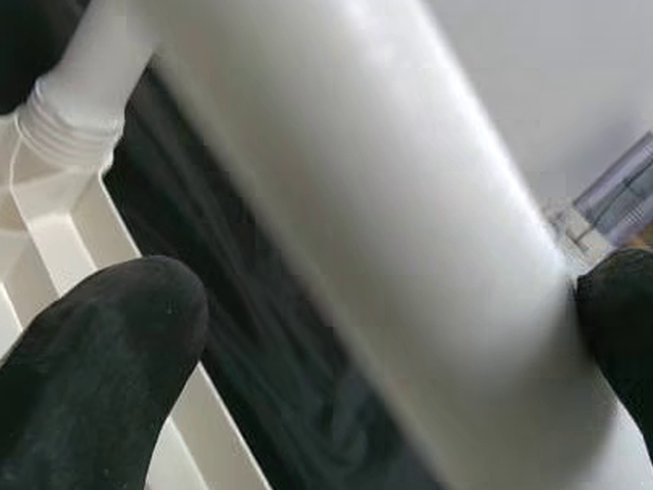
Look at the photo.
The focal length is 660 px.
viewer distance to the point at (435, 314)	8.6 cm
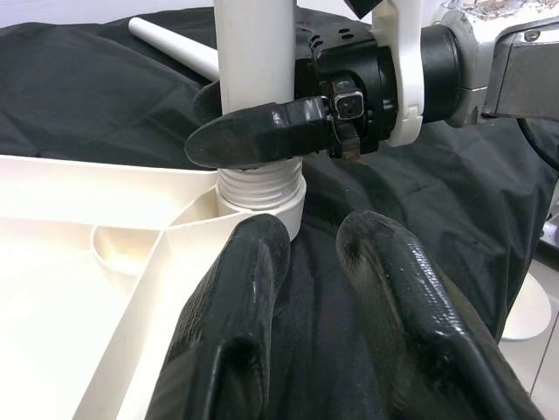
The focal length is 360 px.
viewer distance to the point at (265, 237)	8.3 cm
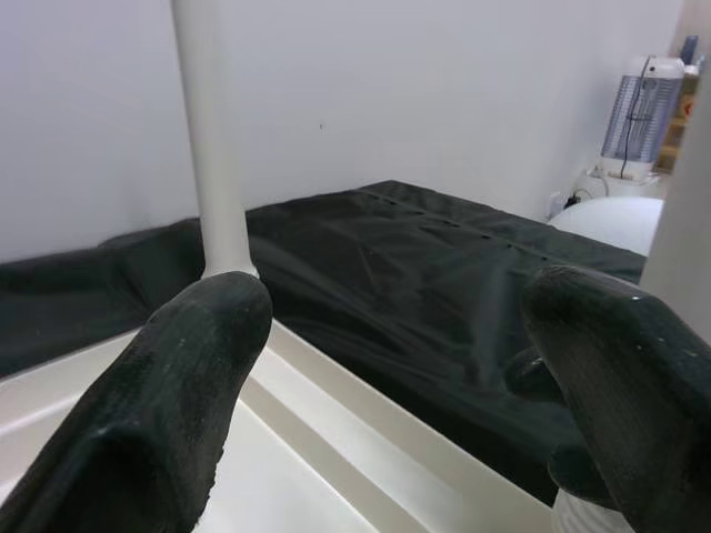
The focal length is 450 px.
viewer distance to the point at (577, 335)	7.8 cm
